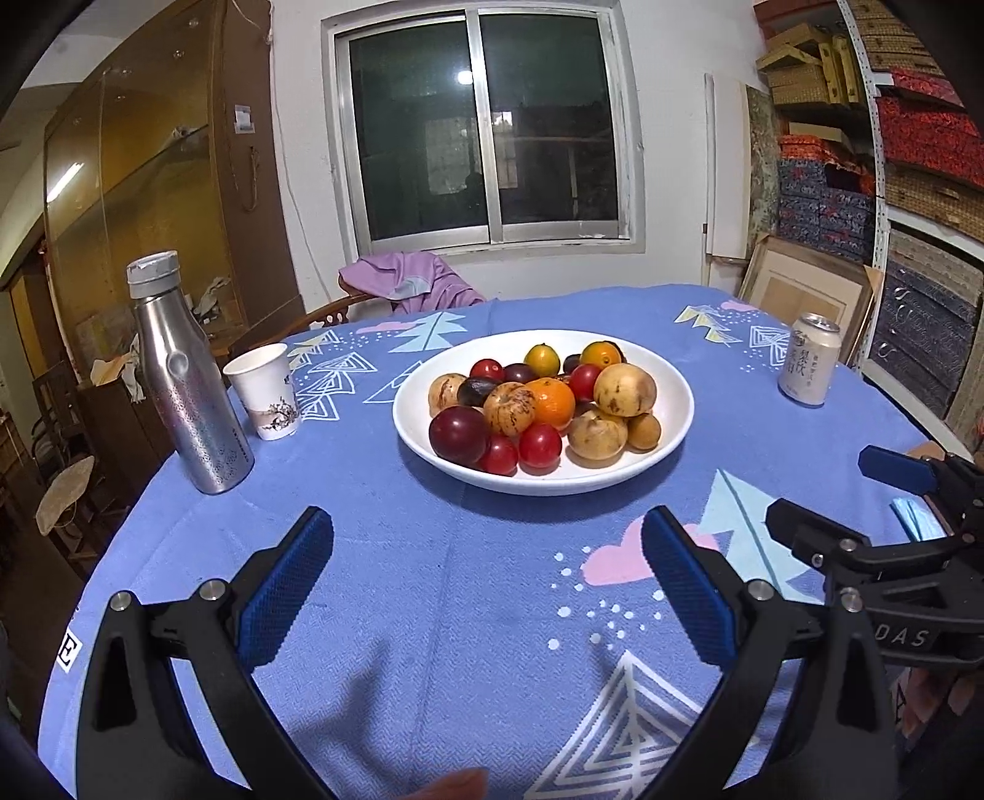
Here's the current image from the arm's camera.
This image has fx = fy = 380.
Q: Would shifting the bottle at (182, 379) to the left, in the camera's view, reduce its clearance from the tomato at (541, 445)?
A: no
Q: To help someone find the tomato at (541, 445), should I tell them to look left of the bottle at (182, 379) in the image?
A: no
